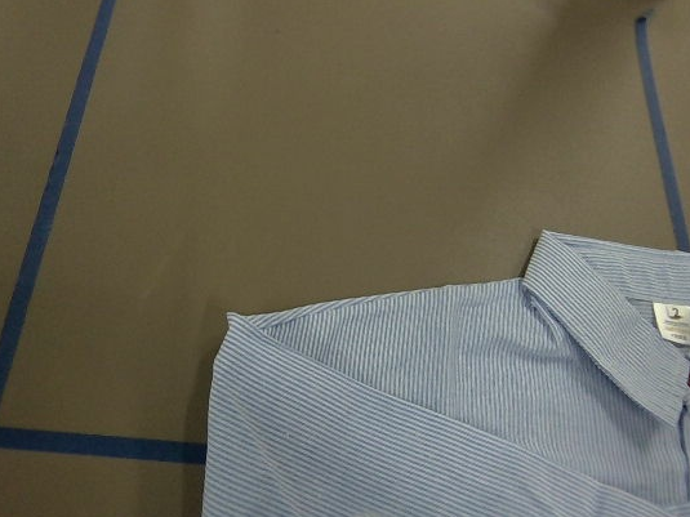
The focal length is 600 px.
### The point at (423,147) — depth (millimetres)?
Roughly 395 mm from the viewpoint.

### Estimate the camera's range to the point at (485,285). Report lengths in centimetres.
About 35.9 cm.

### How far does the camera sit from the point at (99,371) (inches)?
12.2 in, roughly.

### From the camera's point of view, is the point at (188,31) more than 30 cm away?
yes

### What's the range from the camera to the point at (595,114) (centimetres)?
42.7 cm, roughly.

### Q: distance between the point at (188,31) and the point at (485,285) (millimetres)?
Roughly 261 mm in a straight line.

